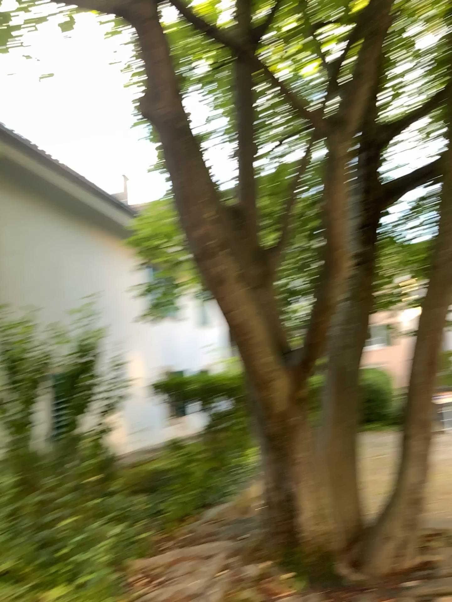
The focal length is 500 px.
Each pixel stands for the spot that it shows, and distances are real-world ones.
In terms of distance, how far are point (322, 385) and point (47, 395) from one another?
7.64ft

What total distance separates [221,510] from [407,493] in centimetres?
192

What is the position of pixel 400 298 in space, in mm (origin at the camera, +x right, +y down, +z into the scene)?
(1399, 33, 4016)

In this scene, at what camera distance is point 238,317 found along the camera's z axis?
2775mm

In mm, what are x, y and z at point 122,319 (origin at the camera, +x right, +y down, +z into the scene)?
(-987, 244, 4840)

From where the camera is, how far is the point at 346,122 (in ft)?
7.82

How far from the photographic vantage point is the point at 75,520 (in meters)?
3.39

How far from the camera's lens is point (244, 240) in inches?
106

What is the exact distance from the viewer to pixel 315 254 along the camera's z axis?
137 inches

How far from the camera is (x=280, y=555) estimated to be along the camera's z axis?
11.2 ft

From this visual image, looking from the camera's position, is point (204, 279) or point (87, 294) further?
point (87, 294)

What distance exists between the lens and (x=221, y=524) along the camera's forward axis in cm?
424

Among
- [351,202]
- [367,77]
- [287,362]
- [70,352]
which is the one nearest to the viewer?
[367,77]

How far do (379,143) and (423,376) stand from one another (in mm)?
1710

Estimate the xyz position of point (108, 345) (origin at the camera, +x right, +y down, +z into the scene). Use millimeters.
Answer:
(-1075, 472, 4637)

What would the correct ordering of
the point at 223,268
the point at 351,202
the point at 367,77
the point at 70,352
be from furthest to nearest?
the point at 70,352, the point at 223,268, the point at 351,202, the point at 367,77

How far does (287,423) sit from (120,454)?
176cm

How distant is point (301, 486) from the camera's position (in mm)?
3475

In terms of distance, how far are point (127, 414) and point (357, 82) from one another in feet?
10.7

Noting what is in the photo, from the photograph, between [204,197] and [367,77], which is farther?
[204,197]

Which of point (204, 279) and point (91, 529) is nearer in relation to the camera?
point (204, 279)

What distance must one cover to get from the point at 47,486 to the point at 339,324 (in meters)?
2.20

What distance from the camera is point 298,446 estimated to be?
341 cm
